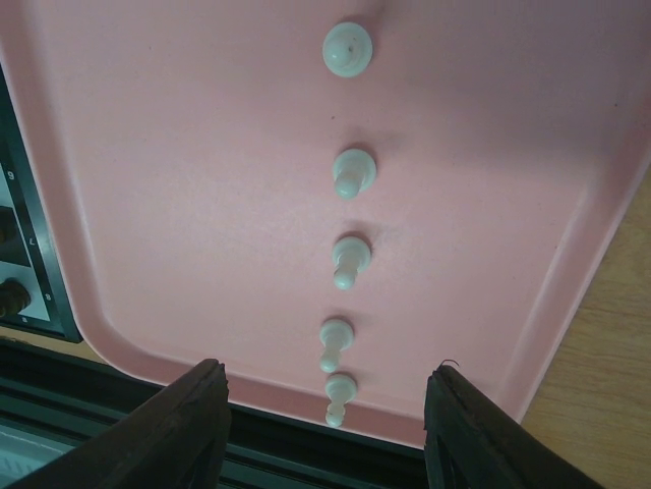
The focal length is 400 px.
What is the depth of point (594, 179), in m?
0.13
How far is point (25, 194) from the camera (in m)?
0.17
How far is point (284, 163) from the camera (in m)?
0.15
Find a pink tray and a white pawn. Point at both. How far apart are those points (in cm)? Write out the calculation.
Pink tray: pixel (186, 126), depth: about 15.4 cm
White pawn: pixel (338, 336), depth: about 17.9 cm
Gap in the image plane: about 10.5 cm
Depth gap = 17.9 - 15.4 = 2.5 cm
Straight-line distance = sqrt(gap in the image plane^2 + depth gap^2) = sqrt(10.5^2 + 2.5^2) = 10.8 cm
